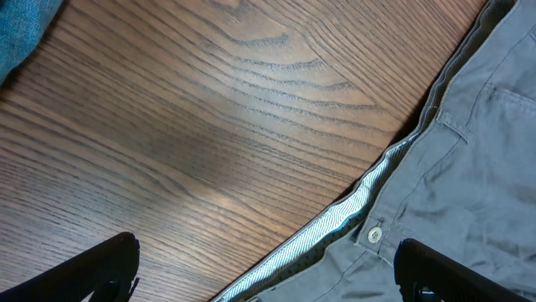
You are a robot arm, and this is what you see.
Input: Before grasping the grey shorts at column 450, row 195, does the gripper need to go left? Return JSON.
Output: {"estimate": false}
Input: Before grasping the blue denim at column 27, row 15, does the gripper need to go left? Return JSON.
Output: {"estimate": true}
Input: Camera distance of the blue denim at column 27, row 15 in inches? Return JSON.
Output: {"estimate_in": 5.1}
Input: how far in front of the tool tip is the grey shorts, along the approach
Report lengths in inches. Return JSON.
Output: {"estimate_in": 6.2}
